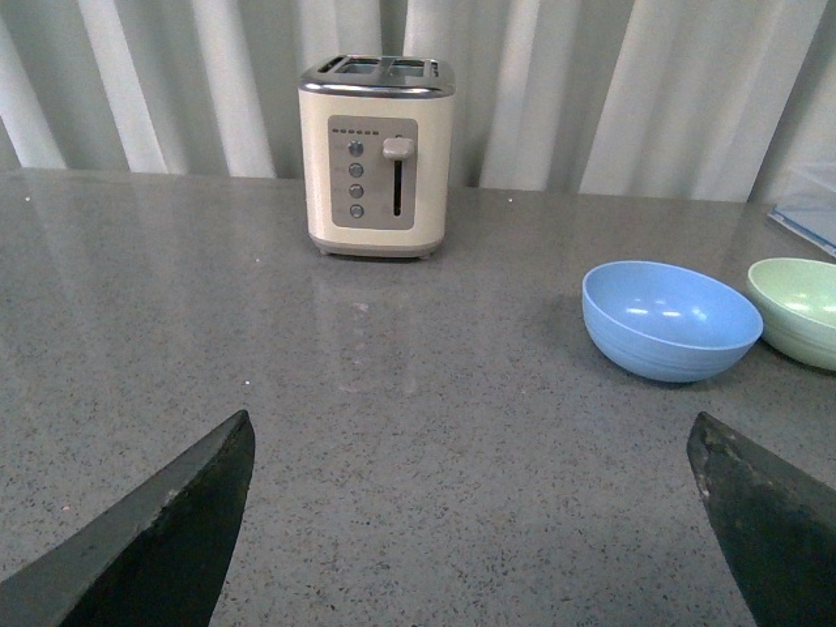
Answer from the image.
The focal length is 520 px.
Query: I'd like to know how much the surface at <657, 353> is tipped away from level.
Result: 74°.
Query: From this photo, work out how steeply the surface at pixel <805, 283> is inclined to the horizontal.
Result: 59°.
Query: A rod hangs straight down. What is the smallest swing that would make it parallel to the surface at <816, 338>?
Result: 18°.
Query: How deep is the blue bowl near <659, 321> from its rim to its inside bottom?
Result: 4.4cm.
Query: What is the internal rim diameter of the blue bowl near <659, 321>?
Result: 12.7cm.
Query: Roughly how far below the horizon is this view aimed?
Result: 31°.
